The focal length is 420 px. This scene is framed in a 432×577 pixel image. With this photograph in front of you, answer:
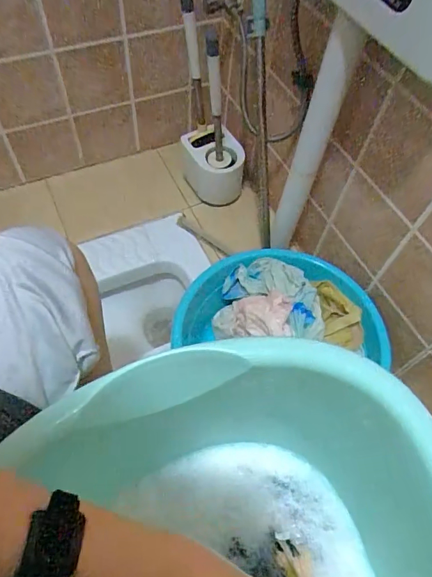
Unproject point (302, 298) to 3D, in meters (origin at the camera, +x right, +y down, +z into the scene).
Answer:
(0.156, 0.018, 0.749)

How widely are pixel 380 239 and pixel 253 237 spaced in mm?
371

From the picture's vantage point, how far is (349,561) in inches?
20.44

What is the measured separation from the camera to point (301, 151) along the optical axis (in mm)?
750

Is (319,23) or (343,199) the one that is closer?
(319,23)

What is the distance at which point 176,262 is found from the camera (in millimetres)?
1037

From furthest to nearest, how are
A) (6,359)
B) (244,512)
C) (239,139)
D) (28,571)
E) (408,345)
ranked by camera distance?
(239,139)
(408,345)
(244,512)
(6,359)
(28,571)

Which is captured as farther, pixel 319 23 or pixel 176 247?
pixel 176 247

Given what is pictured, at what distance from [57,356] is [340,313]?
48.8 cm

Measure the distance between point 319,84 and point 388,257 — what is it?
1.027 feet

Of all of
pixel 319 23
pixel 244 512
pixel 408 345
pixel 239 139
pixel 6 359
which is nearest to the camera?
pixel 6 359

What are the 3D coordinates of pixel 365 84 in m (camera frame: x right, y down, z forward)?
(0.216, -0.294, 0.601)

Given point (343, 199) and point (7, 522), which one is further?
point (343, 199)

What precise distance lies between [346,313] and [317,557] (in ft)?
1.205

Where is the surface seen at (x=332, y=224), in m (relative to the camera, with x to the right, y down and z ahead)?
(0.242, -0.133, 0.861)

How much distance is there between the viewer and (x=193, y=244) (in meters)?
1.037

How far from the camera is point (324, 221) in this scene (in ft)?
2.918

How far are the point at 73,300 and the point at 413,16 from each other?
0.495 metres

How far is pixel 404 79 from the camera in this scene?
0.573 m

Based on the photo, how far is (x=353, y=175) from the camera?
0.743m

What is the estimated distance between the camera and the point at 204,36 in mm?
1043

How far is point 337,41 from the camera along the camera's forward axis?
0.559 m

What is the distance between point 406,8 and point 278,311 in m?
0.446
